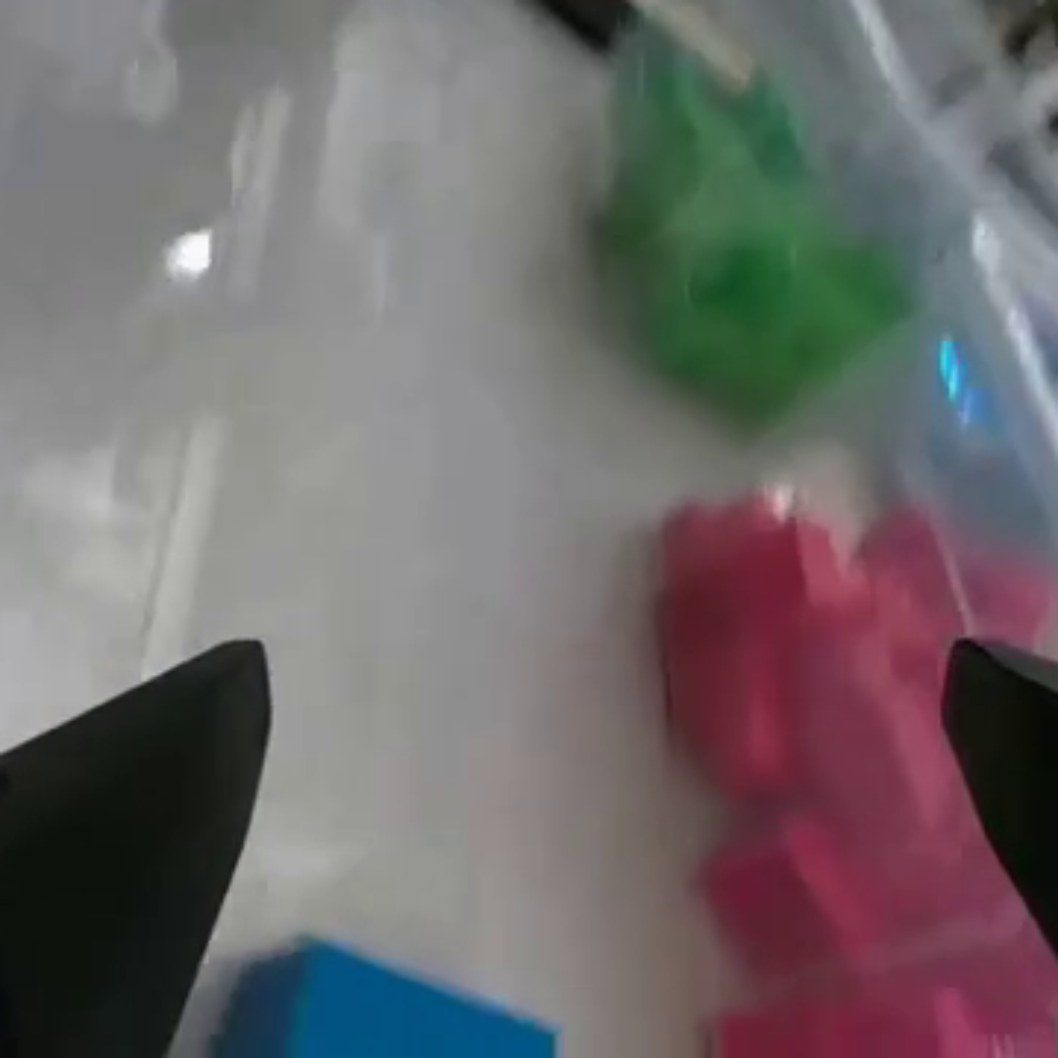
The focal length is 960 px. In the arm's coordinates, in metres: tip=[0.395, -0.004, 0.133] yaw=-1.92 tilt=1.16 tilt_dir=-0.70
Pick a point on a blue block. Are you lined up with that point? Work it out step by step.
Blue block: at (321, 1003)
Spot straight below the gripper: (155, 951)
Gap right in the picture ≈ 0.022 m
Gap up in the picture ≈ -0.012 m
Picture right, in the arm's axes = (cos(yaw), sin(yaw)) = (cos(-1.92), sin(-1.92)) = (-0.342, -0.940)
Picture up, in the arm's axes = (-sin(yaw), cos(yaw)) = (0.940, -0.342)
Move = gap right × picture right + gap up × picture up = 0.022 × (-0.342, -0.940) + (-0.012) × (0.940, -0.342) = (-0.019, -0.017) m
Goal = tip + move = (0.395, -0.004) + (-0.019, -0.017) = (0.376, -0.021) m
Distance to move = √((-0.019)² + (-0.017)²) = 0.025 m
Lined up (within 0.02 m)? 0.025 ≥ 0.02, so no
